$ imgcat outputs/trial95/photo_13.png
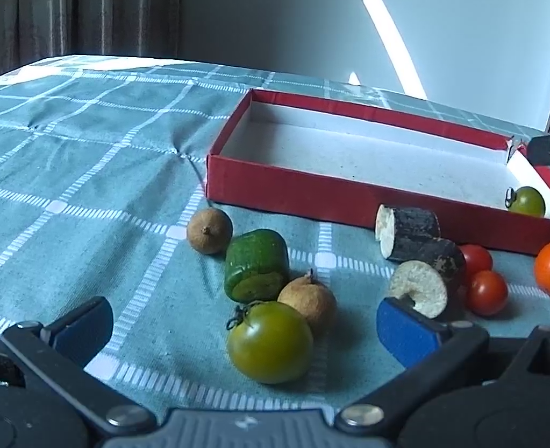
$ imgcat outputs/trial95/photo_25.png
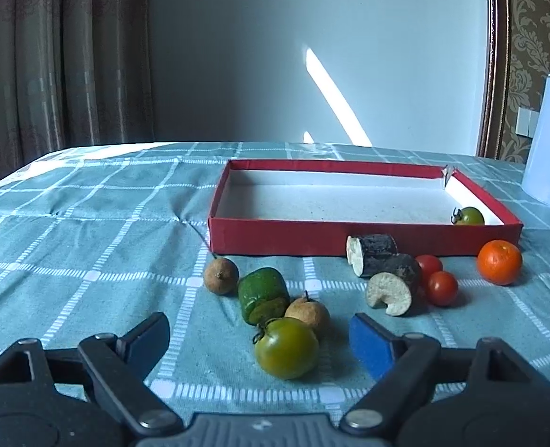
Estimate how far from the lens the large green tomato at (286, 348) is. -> 17.1 cm.
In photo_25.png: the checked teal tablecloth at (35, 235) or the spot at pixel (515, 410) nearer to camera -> The spot at pixel (515, 410).
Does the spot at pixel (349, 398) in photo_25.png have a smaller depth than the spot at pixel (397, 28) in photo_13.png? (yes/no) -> Yes.
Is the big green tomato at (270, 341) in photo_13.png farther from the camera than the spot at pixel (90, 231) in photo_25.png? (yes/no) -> No.
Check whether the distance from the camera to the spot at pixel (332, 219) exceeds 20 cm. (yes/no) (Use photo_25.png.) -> Yes.
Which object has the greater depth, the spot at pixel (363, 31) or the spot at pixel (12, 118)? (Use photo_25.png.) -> The spot at pixel (363, 31).
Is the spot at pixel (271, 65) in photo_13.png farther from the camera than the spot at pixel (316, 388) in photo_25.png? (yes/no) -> Yes.
